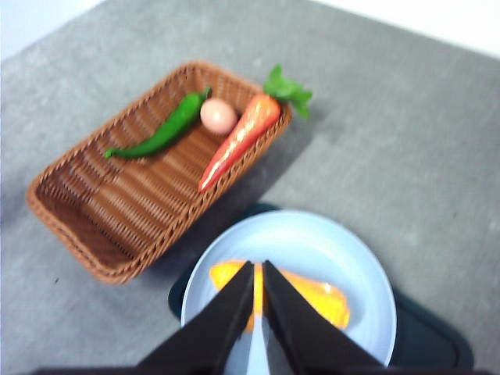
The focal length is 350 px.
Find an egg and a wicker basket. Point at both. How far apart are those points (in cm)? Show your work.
Egg: at (219, 119), depth ≈ 46.1 cm
Wicker basket: at (117, 211), depth ≈ 43.5 cm
Gap in the image plane ≈ 17.1 cm
Depth gap = 46.1 - 43.5 = 2.6 cm
Total distance = sqrt(gap in the image plane^2 + depth gap^2) = sqrt(17.1^2 + 2.6^2) = 17.3 cm
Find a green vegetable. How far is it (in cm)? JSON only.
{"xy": [183, 116], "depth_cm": 48.2}
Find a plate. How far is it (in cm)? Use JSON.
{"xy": [305, 244], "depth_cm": 38.7}
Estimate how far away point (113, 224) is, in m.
0.425
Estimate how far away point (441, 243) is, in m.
0.381
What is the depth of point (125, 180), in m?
0.461
